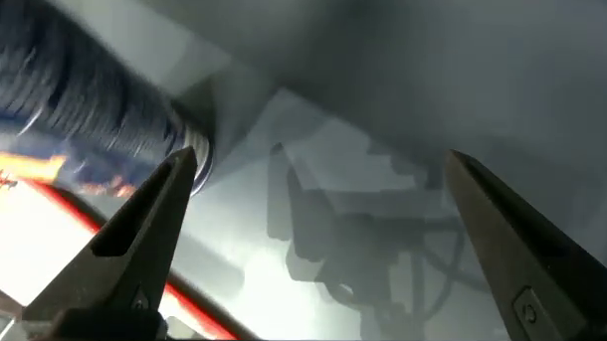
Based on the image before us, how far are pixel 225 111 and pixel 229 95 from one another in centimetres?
1.3

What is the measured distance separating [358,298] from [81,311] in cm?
17.1

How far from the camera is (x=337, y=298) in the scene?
0.674ft

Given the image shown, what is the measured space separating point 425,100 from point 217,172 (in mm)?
155

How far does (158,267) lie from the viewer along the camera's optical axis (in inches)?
3.57

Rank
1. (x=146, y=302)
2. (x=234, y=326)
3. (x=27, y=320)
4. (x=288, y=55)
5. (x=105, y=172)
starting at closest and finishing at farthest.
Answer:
(x=27, y=320)
(x=146, y=302)
(x=105, y=172)
(x=234, y=326)
(x=288, y=55)

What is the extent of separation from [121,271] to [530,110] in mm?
253

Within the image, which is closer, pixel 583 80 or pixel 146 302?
pixel 146 302

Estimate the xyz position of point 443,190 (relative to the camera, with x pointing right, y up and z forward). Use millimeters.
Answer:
(92, -13, 215)

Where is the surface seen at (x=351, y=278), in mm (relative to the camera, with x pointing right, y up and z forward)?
(31, -69, 208)

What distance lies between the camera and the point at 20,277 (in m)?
0.226

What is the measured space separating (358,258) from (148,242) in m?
0.151

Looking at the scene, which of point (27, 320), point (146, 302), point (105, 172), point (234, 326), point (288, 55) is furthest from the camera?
point (288, 55)

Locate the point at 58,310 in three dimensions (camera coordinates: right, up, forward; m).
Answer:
(-0.048, -0.027, 0.062)

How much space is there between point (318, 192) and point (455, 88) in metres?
0.121

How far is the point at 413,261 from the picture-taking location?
0.207 m

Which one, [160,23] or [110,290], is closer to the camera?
[110,290]

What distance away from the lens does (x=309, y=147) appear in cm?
22.9

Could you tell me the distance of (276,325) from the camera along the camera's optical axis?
20.4 cm

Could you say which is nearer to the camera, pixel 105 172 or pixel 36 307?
pixel 36 307

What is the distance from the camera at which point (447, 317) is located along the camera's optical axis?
198 millimetres

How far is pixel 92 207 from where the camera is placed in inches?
9.23

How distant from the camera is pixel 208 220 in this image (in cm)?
22.4
